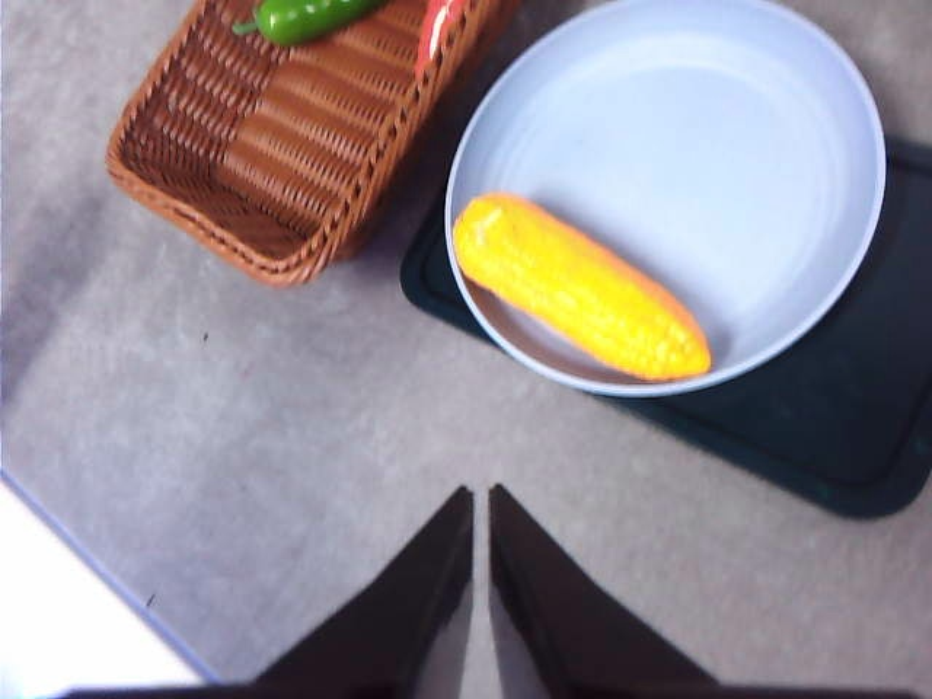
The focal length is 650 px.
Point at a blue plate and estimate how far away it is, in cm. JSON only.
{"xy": [698, 133], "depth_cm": 33.0}
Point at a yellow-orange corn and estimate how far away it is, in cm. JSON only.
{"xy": [578, 284], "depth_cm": 29.1}
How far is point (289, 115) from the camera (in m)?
0.427
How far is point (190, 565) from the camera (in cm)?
38.0
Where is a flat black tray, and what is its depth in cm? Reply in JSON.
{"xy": [845, 423], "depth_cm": 27.6}
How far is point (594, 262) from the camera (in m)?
0.295
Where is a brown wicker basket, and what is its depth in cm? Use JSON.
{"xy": [275, 144], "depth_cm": 42.6}
